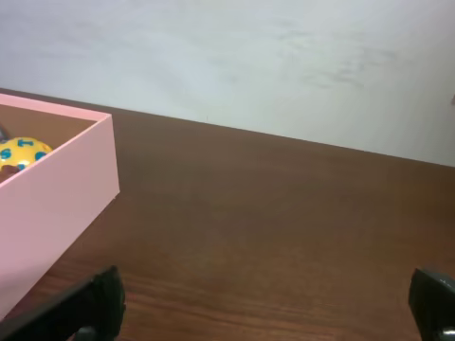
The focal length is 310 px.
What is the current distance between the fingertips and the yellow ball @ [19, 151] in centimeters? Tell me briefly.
The gap between the jaw tips and the yellow ball @ [19, 151] is about 33.7 centimeters.
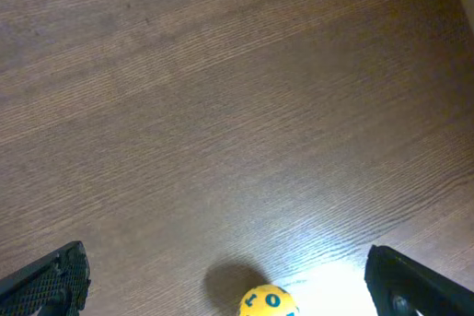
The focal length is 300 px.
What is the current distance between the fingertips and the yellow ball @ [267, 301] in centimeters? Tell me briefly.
The gap between the jaw tips and the yellow ball @ [267, 301] is about 22.2 centimeters.
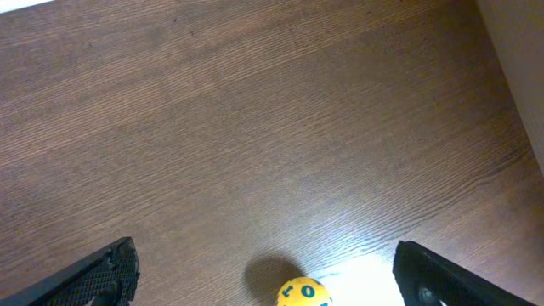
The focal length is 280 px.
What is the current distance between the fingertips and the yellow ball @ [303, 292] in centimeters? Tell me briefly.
The gap between the jaw tips and the yellow ball @ [303, 292] is about 22.2 centimeters.
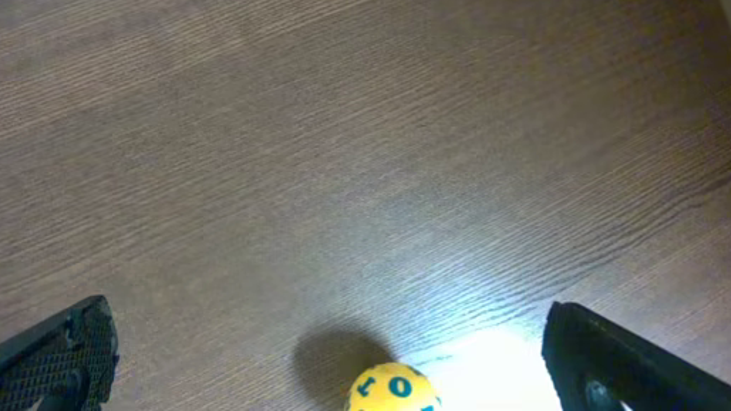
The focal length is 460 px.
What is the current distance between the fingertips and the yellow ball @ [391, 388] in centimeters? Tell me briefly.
The gap between the jaw tips and the yellow ball @ [391, 388] is about 22.2 centimeters.
